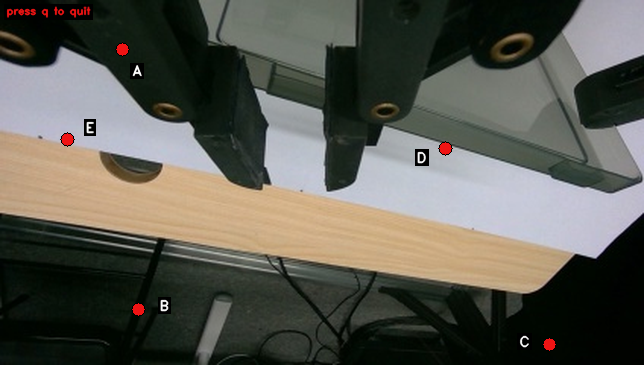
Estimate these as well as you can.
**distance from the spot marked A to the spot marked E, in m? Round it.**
0.25

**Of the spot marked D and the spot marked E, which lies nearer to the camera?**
spot marked E

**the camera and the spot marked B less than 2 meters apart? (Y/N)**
Y

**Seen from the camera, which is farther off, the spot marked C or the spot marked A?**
spot marked C

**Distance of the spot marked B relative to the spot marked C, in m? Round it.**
1.30

